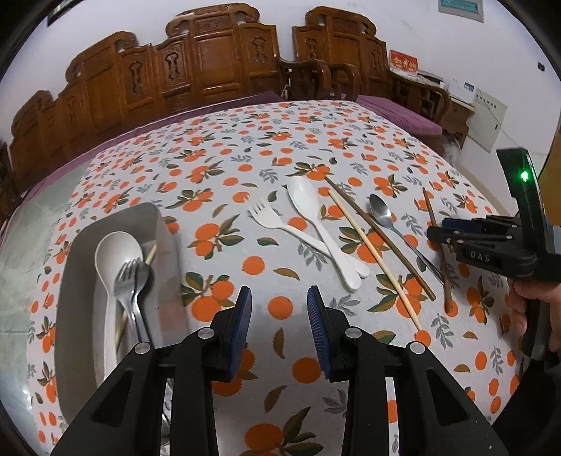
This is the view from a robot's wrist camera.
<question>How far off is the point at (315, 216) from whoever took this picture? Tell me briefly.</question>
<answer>From the lens, the point at (315, 216) is about 23.4 centimetres away.</answer>
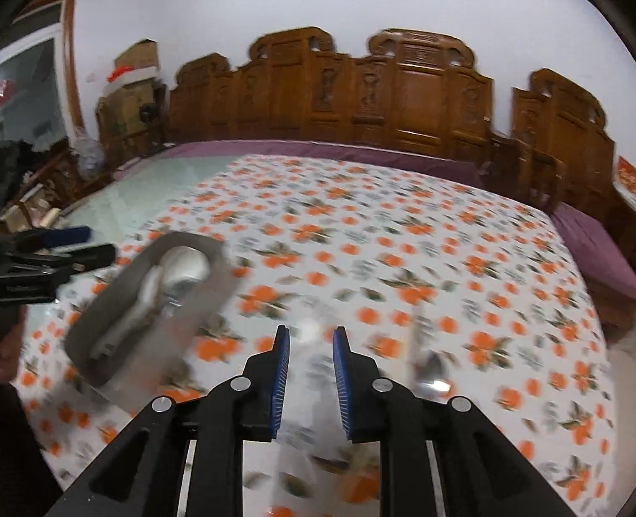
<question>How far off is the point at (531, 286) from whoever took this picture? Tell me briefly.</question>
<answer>From the lens, the point at (531, 286) is about 27.8 centimetres away.</answer>
